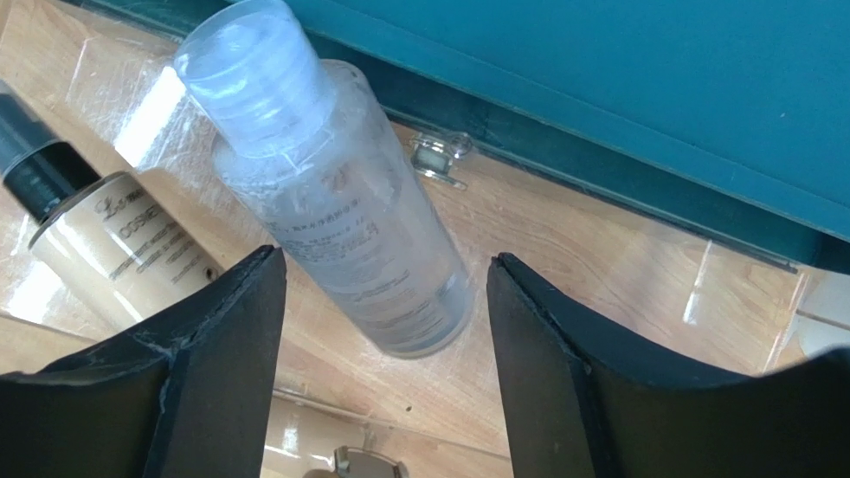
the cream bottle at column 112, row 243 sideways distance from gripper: left by 8.0 centimetres
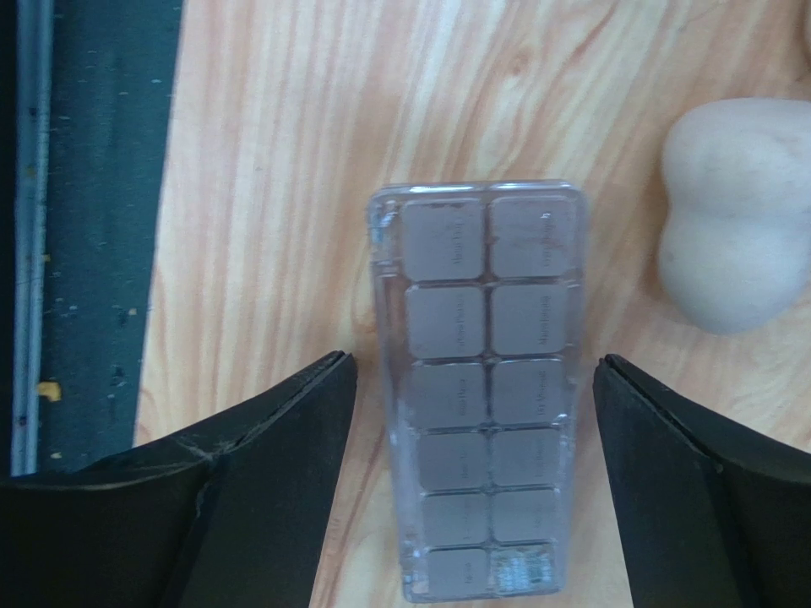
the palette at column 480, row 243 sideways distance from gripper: right by 0.3 centimetres
